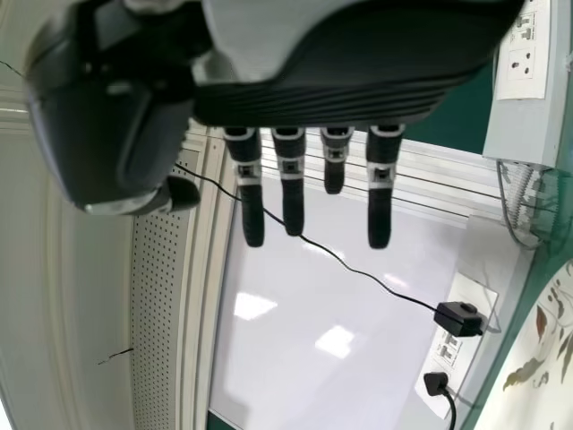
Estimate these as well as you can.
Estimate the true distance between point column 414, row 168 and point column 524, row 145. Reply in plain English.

Measured point to point, point column 414, row 168 and point column 524, row 145 are 18.6 cm apart.

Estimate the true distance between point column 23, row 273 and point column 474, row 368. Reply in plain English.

Measured point to point, point column 23, row 273 and point column 474, row 368 are 90.8 cm apart.

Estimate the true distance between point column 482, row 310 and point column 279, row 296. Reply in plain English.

Measured point to point, point column 482, row 310 and point column 279, row 296 are 38.9 cm apart.

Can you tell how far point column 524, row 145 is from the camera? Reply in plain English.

From the lens, point column 524, row 145 is about 38.9 cm away.

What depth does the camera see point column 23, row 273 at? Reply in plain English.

From the viewpoint of this photo, point column 23, row 273 is 60.1 cm away.

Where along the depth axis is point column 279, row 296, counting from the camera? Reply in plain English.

Measured from the camera, point column 279, row 296 is 67.0 cm away.

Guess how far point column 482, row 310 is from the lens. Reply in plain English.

The range from the camera to point column 482, row 310 is 42.1 cm.

